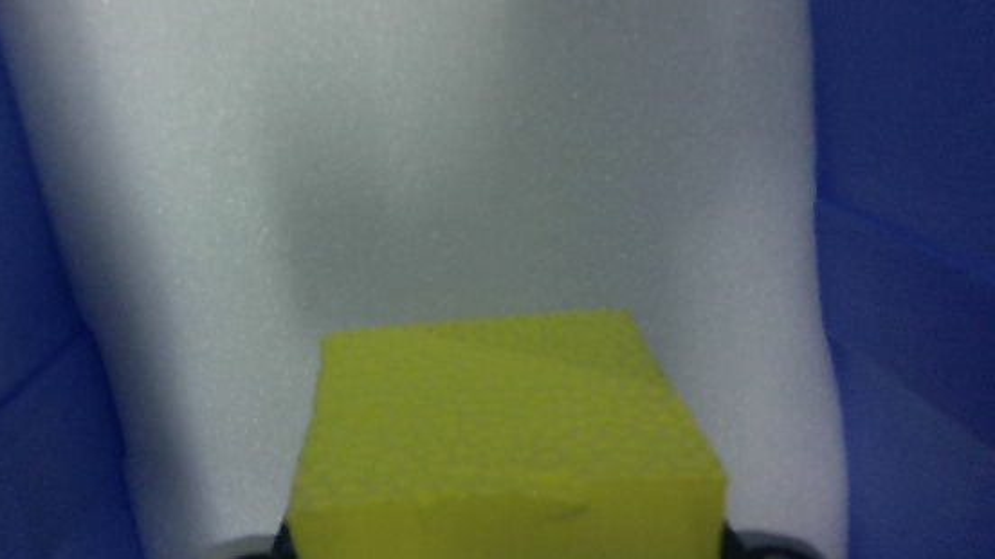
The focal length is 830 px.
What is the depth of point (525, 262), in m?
0.21
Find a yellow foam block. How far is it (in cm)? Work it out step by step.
Pixel: (512, 467)
Edge pixels: (300, 466), (718, 466)
Size in the image = 718 - 300 = 418 px
Actual size ≈ 5.8 cm
Depth = focal length * actual size / size in the image = 830 * 5.8 / 418 = 11.5 cm
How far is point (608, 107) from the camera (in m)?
0.21
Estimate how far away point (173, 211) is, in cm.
21.3
